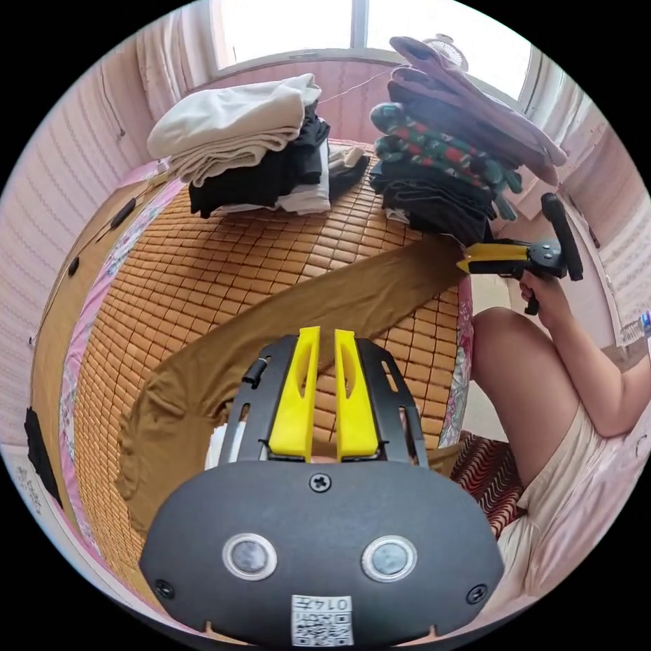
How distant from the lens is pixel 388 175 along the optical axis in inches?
10.99

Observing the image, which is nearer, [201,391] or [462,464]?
[201,391]

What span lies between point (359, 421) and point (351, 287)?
24.8 centimetres

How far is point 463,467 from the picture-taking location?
1.119 feet

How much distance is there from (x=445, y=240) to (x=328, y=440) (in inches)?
15.78

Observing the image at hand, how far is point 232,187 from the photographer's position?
272 mm

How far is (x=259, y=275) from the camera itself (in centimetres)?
31.2

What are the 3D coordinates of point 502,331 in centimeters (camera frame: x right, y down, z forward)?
(30.0, 0.8, 25.2)

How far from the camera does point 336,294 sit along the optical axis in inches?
11.46

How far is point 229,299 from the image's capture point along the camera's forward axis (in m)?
0.303

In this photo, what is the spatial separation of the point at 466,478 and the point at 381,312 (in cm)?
45.6

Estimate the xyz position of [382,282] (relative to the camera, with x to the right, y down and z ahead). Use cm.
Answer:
(9.0, -6.7, 29.8)

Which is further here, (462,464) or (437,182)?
(462,464)

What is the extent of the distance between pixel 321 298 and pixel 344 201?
9.62 inches

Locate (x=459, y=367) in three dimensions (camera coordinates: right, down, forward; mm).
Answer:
(209, 65, 262)

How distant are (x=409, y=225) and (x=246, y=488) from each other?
43.5 cm

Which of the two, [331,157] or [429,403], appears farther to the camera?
[331,157]

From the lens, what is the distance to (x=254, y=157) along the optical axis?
0.719 ft

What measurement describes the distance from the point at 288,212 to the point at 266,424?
40.1cm

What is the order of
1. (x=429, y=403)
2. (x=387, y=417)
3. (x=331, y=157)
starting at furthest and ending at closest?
(x=331, y=157) > (x=429, y=403) > (x=387, y=417)

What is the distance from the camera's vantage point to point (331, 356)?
0.268 meters

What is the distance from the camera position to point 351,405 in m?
0.074

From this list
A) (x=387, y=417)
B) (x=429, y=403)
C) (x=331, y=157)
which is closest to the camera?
(x=387, y=417)
